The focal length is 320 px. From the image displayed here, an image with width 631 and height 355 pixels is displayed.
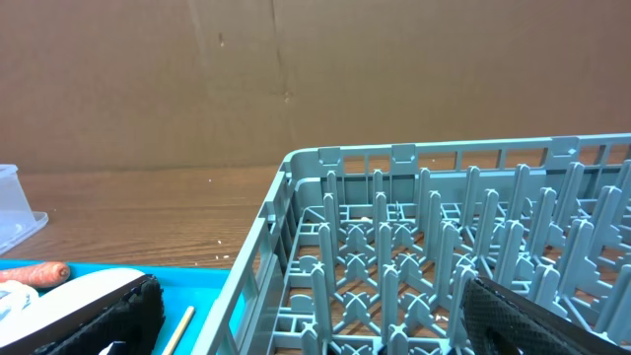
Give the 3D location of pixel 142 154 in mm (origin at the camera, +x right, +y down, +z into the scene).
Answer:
(-366, -47, 685)

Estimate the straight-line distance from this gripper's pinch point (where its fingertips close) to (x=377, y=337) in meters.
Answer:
0.20

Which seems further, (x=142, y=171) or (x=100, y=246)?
(x=142, y=171)

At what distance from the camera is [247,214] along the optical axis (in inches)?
19.17

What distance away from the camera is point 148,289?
87mm

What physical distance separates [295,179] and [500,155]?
0.26 metres

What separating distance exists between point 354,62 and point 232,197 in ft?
1.02

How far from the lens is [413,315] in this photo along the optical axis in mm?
272

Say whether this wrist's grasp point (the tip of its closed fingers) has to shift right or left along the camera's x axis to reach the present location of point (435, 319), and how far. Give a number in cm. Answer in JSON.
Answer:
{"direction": "right", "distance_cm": 11.0}

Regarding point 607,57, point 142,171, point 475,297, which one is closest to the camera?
point 475,297

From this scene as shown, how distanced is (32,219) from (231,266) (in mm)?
370

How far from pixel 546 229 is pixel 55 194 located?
0.80m

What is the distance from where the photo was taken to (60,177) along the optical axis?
0.71 m

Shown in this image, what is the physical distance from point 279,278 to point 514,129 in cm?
49.4

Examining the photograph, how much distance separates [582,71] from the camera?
507mm

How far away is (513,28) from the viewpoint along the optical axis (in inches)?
19.50

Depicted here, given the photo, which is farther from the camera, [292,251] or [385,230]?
[292,251]

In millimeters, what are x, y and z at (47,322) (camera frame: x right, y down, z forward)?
(-225, 125, 269)

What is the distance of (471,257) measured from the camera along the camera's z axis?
1.113ft

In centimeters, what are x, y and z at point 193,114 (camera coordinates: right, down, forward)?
(-23.4, -12.1, 63.0)

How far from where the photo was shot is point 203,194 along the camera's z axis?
0.56m

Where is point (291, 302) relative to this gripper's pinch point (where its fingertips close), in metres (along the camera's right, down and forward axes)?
(-0.020, 0.083, 0.204)

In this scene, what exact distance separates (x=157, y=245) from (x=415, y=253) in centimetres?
34.0

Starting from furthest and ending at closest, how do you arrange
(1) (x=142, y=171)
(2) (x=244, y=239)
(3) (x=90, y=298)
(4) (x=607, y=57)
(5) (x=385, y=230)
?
(1) (x=142, y=171) > (4) (x=607, y=57) > (2) (x=244, y=239) > (3) (x=90, y=298) > (5) (x=385, y=230)

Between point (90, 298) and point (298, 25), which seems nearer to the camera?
point (90, 298)

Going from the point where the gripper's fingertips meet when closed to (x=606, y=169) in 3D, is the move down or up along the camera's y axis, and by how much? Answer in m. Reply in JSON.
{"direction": "up", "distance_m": 0.044}

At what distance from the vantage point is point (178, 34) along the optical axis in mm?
565
